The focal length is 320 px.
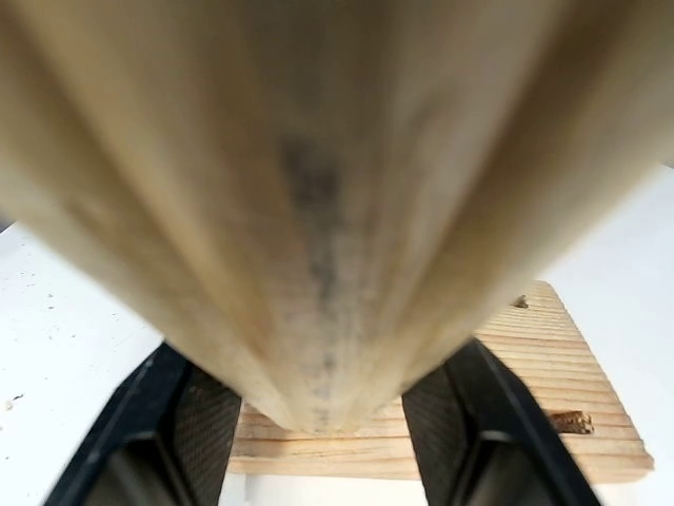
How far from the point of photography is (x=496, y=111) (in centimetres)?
4.1

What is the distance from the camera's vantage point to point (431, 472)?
73 mm

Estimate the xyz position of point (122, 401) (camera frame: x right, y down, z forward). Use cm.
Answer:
(-4.0, 2.5, 6.1)

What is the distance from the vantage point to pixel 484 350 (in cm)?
7.1

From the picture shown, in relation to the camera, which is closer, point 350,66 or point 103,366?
point 350,66

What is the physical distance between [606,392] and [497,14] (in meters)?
0.17

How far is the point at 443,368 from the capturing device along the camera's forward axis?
6.8 cm

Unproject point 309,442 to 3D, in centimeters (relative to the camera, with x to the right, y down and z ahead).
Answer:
(-0.8, 5.8, 10.9)

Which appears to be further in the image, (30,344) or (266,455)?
(30,344)

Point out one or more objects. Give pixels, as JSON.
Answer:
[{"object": "leg", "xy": [317, 211]}]

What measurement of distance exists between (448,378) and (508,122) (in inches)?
1.88

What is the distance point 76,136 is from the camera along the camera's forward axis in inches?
1.61

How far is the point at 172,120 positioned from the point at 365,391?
6.3cm

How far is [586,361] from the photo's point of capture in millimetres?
151

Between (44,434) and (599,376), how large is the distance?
251 millimetres

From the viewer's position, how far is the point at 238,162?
0.04 metres

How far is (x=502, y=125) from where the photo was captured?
4.2 cm

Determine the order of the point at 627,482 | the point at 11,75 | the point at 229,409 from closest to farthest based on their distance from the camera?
the point at 11,75 < the point at 229,409 < the point at 627,482
